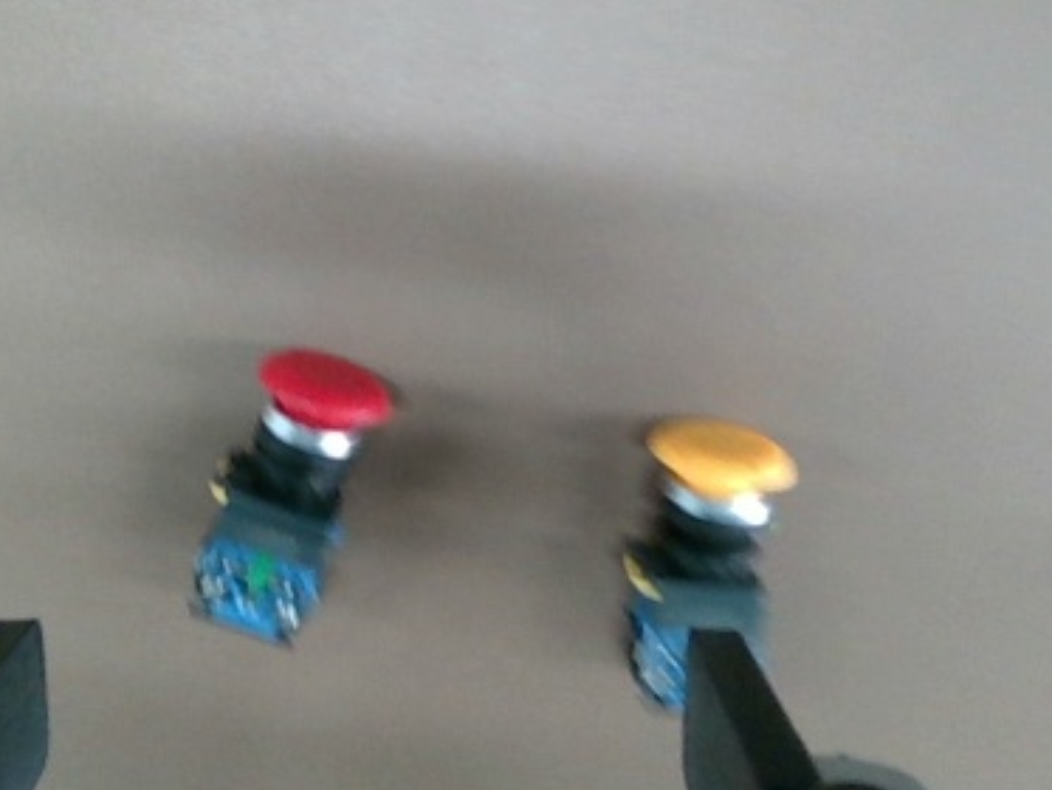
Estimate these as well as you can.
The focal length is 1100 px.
> Which should a helper touch first if told to work through the objects from left to right in this photo, the yellow-capped button at (726, 464) or the red-capped button at (322, 393)?
(1) the yellow-capped button
(2) the red-capped button
2
> In an upside-down mirrored copy of this picture, flipped only top to bottom, which half holds the red-capped button at (322, 393): right or left?
(1) right
(2) left
2
> Would pulling the yellow-capped button at (726, 464) to the left bring it closer to the centre of the photo?
(1) yes
(2) no
1
